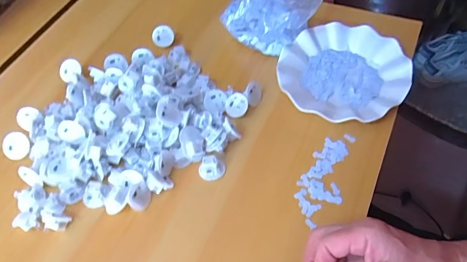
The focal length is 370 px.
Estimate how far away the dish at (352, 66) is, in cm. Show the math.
Edges: (276, 72), (412, 72)
Actual size ~ 19.3 cm
Size in the image = 412 - 276 = 136 px
Distance = focal length * actual size / size in the image = 370 * 19.3 / 136 = 52.5 cm
